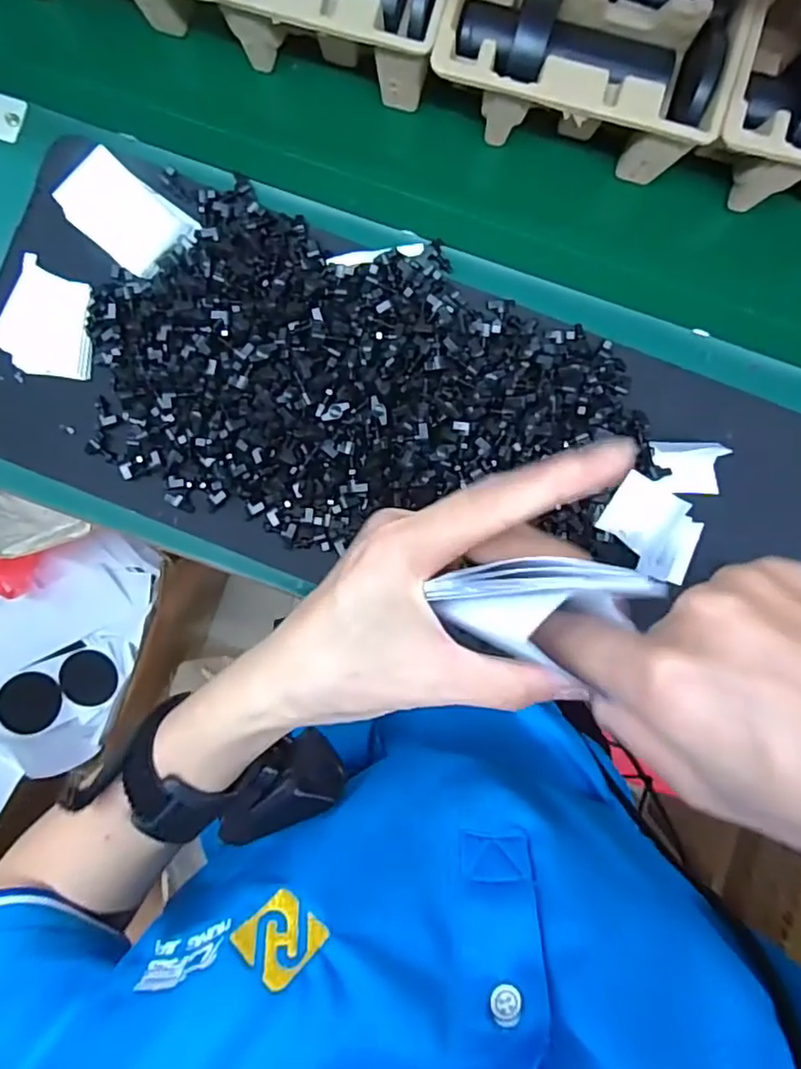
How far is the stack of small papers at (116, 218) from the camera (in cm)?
54.2
